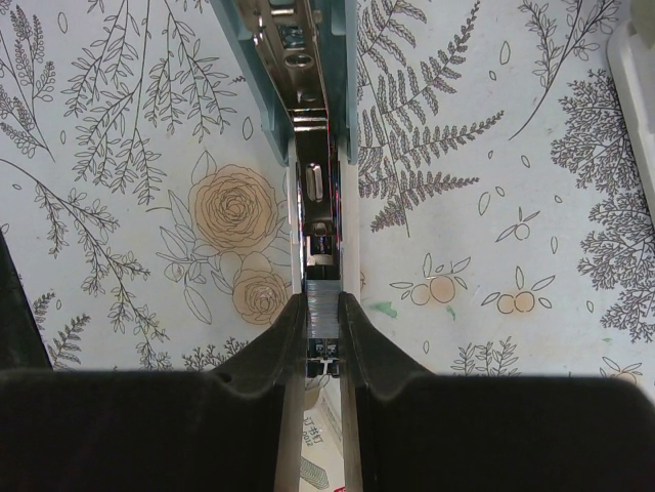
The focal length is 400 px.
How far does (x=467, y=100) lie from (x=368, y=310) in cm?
9.8

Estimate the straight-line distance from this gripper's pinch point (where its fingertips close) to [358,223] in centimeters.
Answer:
3.9

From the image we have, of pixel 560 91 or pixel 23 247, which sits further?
pixel 23 247

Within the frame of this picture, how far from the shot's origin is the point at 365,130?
0.168 metres

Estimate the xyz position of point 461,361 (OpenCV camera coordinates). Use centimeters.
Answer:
(6.1, 5.1, 18.4)

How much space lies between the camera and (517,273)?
0.175m

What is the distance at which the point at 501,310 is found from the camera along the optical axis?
0.179 m

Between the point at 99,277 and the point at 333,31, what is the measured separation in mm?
163

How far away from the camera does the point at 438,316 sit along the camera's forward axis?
18.1cm

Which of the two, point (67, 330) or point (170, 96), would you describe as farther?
point (67, 330)

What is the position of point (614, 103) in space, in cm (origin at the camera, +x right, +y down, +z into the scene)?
(11.5, -5.9, 15.9)

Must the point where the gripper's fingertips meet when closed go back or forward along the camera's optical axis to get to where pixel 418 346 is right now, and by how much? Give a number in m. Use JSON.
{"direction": "forward", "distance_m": 0.035}

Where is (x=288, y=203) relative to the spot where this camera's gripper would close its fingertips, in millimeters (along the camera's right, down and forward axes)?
(-14, -38, 11)

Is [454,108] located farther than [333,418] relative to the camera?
No

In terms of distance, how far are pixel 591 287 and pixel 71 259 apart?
9.34 inches

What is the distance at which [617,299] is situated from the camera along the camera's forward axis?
174mm

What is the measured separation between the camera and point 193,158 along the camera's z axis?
0.576 ft

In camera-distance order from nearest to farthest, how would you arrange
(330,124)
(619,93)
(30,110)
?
(330,124)
(619,93)
(30,110)

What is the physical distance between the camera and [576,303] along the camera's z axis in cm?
17.6

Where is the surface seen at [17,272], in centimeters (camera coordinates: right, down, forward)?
(-15.0, 1.0, 19.3)

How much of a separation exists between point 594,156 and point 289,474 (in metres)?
0.167

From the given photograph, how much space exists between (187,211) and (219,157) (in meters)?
0.029

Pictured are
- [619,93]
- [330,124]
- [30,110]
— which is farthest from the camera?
[30,110]

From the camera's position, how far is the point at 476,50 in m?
0.159

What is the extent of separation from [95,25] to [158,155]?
0.059m

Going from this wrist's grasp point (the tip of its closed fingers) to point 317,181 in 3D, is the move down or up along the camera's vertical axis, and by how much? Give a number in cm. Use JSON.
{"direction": "up", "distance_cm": 4.2}

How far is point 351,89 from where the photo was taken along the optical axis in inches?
4.09
